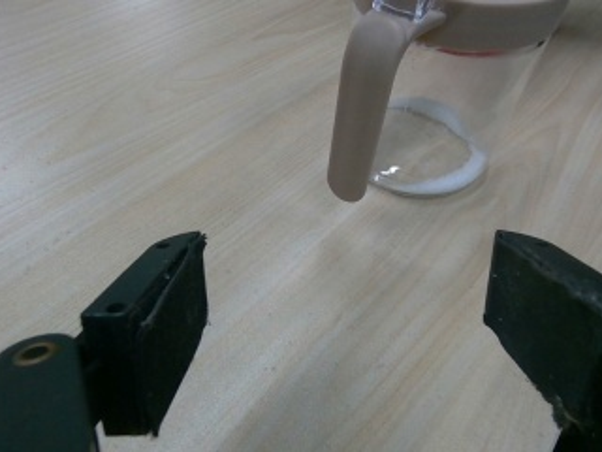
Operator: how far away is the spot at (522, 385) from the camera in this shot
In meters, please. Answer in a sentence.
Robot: The camera sees the spot at (522, 385) at a depth of 0.145 m.
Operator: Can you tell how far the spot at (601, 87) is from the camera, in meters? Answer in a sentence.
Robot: The z-distance from the camera to the spot at (601, 87) is 0.265 m.
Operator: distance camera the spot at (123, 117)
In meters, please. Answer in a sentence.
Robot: The range from the camera to the spot at (123, 117) is 0.235 m.
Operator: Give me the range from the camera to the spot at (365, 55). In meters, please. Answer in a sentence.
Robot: The estimated depth of the spot at (365, 55) from the camera is 0.126 m.
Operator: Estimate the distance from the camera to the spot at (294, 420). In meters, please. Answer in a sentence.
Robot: Measured from the camera, the spot at (294, 420) is 0.138 m away.
